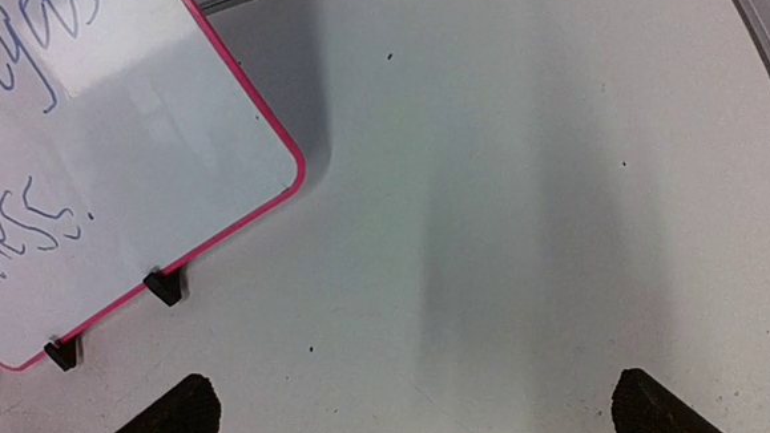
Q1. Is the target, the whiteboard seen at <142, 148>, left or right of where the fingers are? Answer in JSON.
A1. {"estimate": "left"}

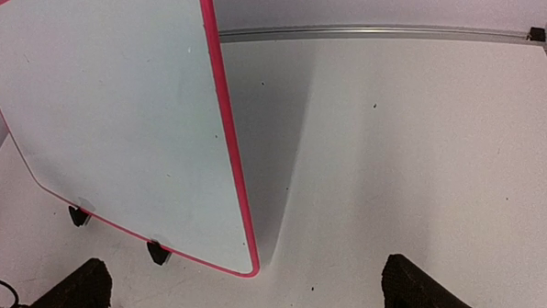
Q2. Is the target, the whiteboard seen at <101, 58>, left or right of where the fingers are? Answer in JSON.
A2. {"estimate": "left"}

